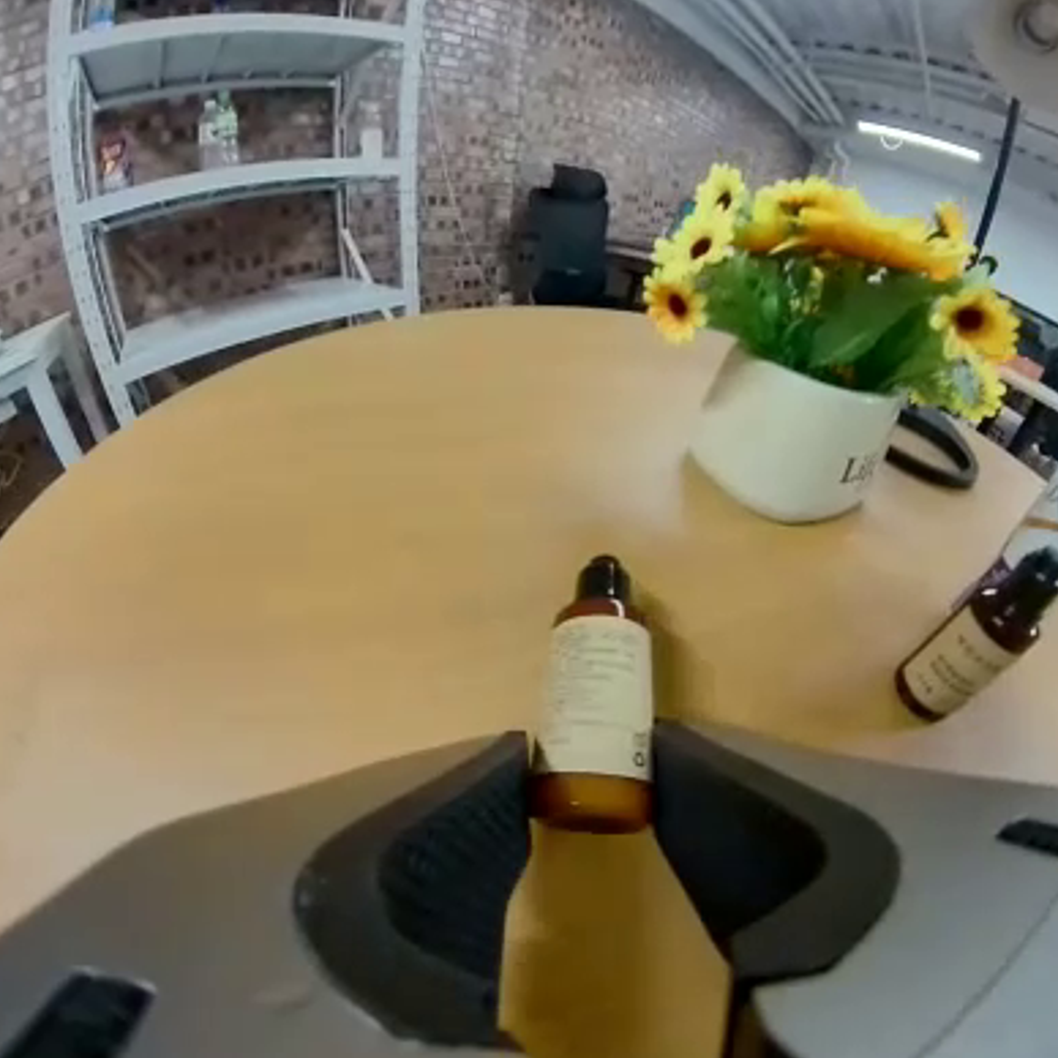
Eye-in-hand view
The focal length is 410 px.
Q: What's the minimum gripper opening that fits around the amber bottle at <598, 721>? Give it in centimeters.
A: 2.7
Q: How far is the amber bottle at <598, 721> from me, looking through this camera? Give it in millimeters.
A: 97
